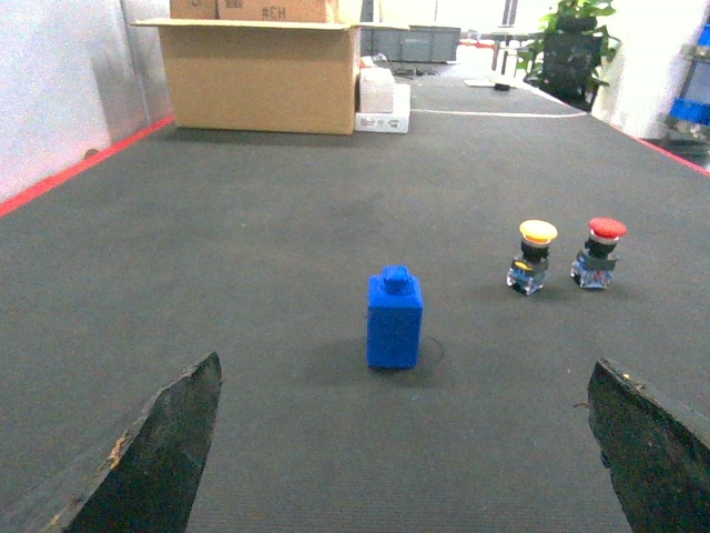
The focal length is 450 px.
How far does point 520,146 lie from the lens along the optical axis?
3.626 feet

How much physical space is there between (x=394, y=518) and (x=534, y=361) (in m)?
0.206

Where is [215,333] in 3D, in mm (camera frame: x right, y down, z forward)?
(-151, 57, 451)

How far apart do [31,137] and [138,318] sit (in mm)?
573

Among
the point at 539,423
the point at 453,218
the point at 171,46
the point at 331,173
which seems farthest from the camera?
the point at 171,46

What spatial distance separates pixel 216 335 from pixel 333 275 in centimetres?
16.2

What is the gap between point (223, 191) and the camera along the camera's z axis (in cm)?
78.6

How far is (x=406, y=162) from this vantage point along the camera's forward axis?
0.959 meters

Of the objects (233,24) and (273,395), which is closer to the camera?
(273,395)

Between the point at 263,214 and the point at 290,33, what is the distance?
21.99 inches

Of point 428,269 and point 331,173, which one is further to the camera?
point 331,173

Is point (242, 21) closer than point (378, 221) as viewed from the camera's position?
No

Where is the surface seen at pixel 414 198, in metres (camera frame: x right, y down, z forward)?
(0.084, -0.139, 0.784)

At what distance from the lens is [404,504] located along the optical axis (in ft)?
0.987

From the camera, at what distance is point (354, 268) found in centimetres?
56.8

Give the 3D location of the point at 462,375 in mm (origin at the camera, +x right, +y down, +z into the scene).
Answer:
(86, 89, 403)

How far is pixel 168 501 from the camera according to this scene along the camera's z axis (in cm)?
7.8

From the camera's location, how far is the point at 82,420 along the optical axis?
0.355 meters

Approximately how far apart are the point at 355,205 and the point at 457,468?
50.0 centimetres

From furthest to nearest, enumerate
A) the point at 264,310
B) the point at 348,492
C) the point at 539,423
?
the point at 264,310, the point at 539,423, the point at 348,492

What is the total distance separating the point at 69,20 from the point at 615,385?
1153 millimetres

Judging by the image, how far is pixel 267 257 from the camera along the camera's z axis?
1.928ft

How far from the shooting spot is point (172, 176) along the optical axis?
854 millimetres
